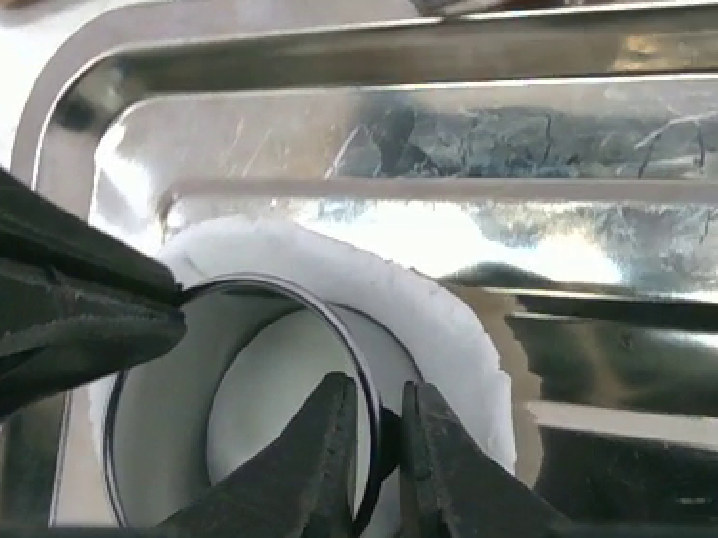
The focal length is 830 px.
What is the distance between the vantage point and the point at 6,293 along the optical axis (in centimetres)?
10.5

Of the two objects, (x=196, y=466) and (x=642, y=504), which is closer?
(x=642, y=504)

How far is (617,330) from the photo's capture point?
15.8cm

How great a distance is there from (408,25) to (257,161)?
1.86 inches

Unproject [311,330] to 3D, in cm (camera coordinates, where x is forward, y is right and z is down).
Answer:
(17.4, -1.0, 1.3)

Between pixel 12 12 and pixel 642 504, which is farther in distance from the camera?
pixel 12 12

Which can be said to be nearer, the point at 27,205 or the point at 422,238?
the point at 27,205

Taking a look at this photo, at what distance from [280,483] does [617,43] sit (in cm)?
11.7

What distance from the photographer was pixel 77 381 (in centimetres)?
14.3

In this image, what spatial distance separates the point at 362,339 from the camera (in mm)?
156

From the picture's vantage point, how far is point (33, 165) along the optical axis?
225 millimetres

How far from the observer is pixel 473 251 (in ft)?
0.566

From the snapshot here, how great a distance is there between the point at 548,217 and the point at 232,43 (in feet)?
0.300

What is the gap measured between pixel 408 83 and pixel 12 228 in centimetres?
9.8

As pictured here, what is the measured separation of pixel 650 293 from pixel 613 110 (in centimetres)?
3.7

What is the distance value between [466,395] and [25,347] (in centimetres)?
8.0

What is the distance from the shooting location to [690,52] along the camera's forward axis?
0.520 feet

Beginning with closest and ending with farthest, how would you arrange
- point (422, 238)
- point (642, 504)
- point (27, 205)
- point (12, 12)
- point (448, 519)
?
point (448, 519)
point (27, 205)
point (642, 504)
point (422, 238)
point (12, 12)

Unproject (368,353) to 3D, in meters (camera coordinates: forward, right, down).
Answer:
(0.155, 0.002, 0.016)

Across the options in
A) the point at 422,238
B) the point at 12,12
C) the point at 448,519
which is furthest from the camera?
the point at 12,12

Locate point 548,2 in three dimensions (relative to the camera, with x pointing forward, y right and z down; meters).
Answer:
(0.172, 0.039, -0.055)

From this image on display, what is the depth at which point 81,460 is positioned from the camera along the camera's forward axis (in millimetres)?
212

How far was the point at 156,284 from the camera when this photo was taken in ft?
0.484
